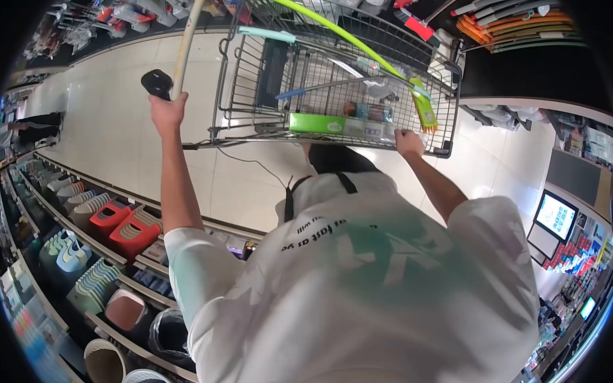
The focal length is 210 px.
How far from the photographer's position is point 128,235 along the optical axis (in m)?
1.050

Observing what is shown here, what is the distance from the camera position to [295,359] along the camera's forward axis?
16.3cm

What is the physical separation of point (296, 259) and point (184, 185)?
25.0 cm

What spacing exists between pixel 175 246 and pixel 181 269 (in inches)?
1.61

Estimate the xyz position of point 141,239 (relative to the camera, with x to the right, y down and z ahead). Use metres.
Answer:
(-1.136, 0.312, 1.084)

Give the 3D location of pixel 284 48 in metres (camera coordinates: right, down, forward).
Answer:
(-0.078, -0.521, 0.631)

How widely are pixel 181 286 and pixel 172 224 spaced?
0.107 metres

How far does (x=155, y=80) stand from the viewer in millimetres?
347

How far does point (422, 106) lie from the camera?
0.702 m

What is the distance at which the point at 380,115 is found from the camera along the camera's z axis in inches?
32.24

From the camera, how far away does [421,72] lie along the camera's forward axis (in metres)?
0.704

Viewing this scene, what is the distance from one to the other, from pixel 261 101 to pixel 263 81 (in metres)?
0.067

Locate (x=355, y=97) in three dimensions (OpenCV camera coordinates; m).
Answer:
(0.216, -0.421, 0.856)

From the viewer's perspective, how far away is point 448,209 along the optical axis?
358 mm

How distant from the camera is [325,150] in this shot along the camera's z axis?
2.596 feet

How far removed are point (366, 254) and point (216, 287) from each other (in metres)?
0.214

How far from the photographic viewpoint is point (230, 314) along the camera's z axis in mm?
234
